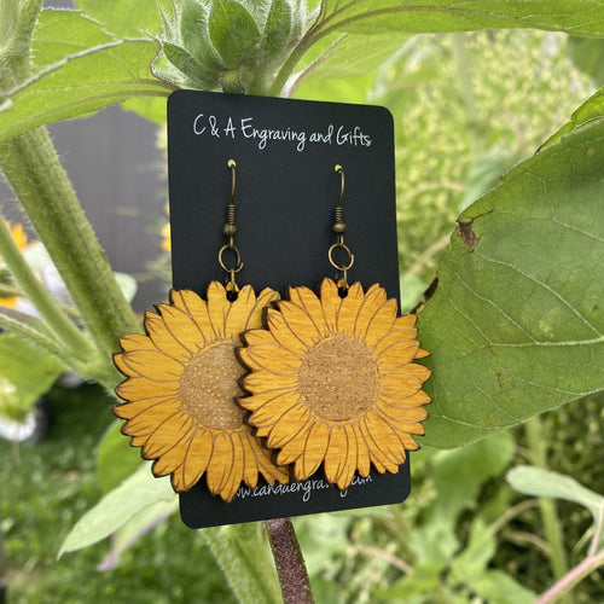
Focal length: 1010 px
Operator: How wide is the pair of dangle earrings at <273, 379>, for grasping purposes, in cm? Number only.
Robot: 6
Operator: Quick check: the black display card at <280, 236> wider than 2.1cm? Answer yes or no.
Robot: Yes
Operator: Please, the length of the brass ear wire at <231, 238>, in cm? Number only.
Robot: 3
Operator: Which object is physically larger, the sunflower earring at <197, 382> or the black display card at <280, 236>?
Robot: black display card
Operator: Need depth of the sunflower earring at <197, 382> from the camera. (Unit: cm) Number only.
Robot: 21
